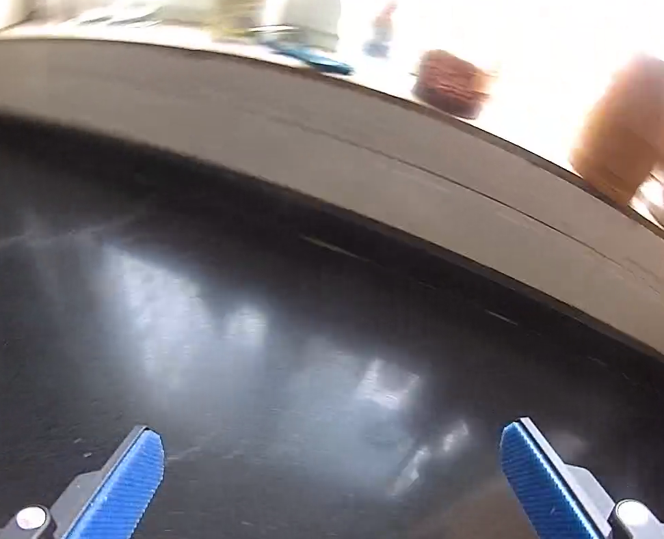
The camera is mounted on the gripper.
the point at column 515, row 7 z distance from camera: 0.324m
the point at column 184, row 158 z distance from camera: 0.459m
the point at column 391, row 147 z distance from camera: 0.385m
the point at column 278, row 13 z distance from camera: 0.390m
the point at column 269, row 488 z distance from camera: 0.253m
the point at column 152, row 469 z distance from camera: 0.098m
